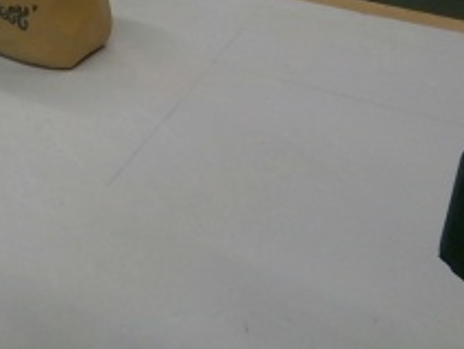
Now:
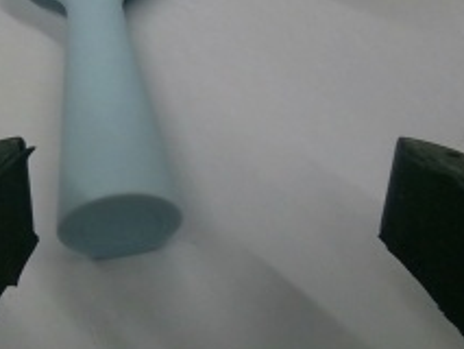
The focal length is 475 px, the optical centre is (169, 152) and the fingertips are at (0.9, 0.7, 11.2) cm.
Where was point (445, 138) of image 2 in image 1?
[97, 184]
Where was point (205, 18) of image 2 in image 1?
out of view
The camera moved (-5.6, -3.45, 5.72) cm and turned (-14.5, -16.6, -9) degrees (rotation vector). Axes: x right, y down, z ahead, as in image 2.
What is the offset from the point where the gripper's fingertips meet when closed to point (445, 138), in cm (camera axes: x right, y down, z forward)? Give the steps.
In image 1: (97, 184)
Lens distortion: small
Corrected for the turn = (97, 184) rotated by (14.5, 16.6, 9) degrees = (241, 62)
Disparity in x = 241 - 445 = -204 px
Pixels from centre = 241 - 169 = 72 px
Depth = (focal length * move right - pixels from centre * move ahead) / disparity = (475 * (-5.6) - 72 * 5.72) / (-204) = (-2660 - 411.84) / (-204) = -3071.84 / (-204) = 15.1 cm
Right of the camera = (x - centre x) * depth / focal length = (445 - 169) * 15.1 / 475 = 8.8 cm
Down from the camera = (y - centre y) * depth / focal length = (138 - 152) * 15.1 / 475 = -0.4 cm
Offset = (right, down, depth) - fingertips = (8.8, -0.4, 15.1) - (0.9, 0.7, 11.2) = (7.9, -1.1, 3.9) cm
Would closing now pinch that exact spot? no
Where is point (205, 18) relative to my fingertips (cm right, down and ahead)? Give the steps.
In image 1: out of view, so can't triangulate
Estimated depth ≈ 18.9 cm
Right of the camera = (x - centre x) * depth / focal length = (205 - 169) * 18.9 / 475 = 1.4 cm
Down from the camera = (y - centre y) * depth / focal length = (18 - 152) * 18.9 / 475 = -5.3 cm
Offset = (right, down, depth) - fingertips = (1.4, -5.3, 18.9) - (0.9, 0.7, 11.2) = (0.5, -6.0, 7.7) cm
Would closing now pinch that exact spot? no
